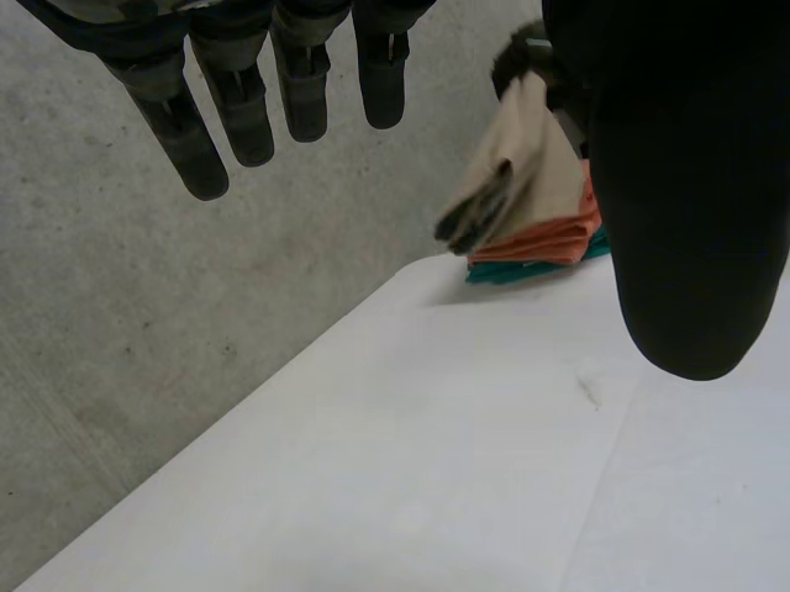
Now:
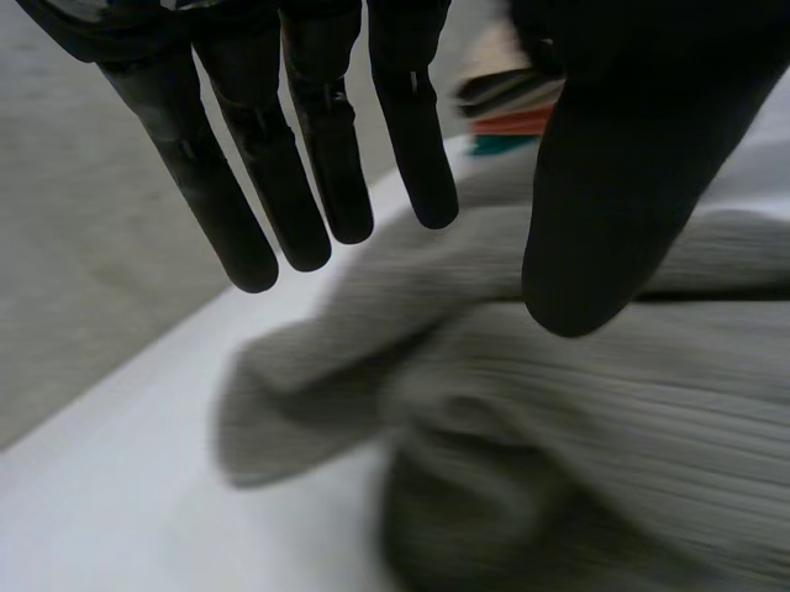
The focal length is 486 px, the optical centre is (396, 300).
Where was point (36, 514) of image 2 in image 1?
out of view
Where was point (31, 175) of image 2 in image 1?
[17, 310]
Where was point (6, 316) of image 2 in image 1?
out of view
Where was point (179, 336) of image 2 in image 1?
[172, 480]
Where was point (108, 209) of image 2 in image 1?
[97, 341]
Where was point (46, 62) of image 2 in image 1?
[47, 193]
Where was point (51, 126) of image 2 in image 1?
[45, 257]
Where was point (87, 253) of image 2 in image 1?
[70, 391]
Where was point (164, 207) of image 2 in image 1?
[157, 336]
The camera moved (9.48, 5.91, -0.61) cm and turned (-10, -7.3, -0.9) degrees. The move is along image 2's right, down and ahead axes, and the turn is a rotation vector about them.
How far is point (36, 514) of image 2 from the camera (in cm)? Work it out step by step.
Match in image 1: out of view, so can't triangulate
Depth: about 39.1 cm
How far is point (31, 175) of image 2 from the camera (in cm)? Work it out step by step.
Match in image 1: (17, 310)
Lens distortion: small
Corrected for the turn = (17, 310) rotated by (10, 7.3, 0.9) degrees = (105, 222)
Disparity in x = 105 - 31 = 74 px
Pixels from centre = 105 - 396 = -291 px
Depth = (focal length * move right - pixels from centre * move ahead) / disparity = (486 * 9.48 - (-291) * (-0.61)) / 74 = (4607.28 - 177.51) / 74 = 4429.77 / 74 = 59.9 cm
